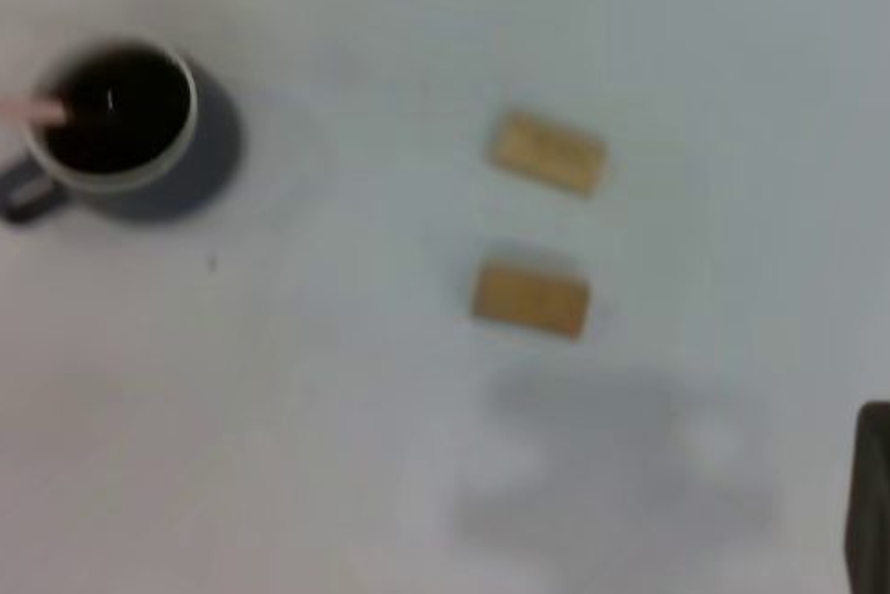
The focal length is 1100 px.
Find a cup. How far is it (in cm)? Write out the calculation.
Position in the image: (109, 169)
Endpoints: (25, 132), (239, 126)
Size in the image = sqrt((239 - 25)**2 + (132 - 126)**2) = 214 px
Real size ~ 11.2 cm
Distance from the camera = focal length * real size / size in the image = 1100 * 11.2 / 214 = 57.6 cm
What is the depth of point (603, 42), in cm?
66.7
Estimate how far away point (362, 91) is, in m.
0.64
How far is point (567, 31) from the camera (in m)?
0.67
